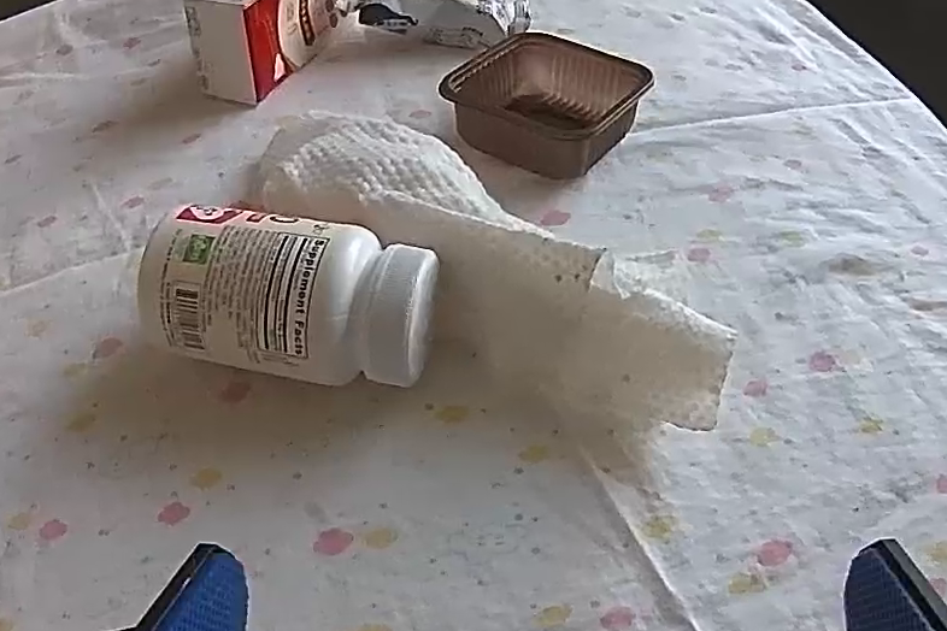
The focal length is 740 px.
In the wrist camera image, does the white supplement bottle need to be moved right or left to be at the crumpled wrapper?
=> right
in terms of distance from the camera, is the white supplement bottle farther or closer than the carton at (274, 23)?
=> closer
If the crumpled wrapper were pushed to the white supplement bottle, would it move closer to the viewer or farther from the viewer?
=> closer
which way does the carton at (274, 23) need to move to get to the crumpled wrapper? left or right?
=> right
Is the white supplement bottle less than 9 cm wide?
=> yes
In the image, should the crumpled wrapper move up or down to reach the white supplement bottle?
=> down
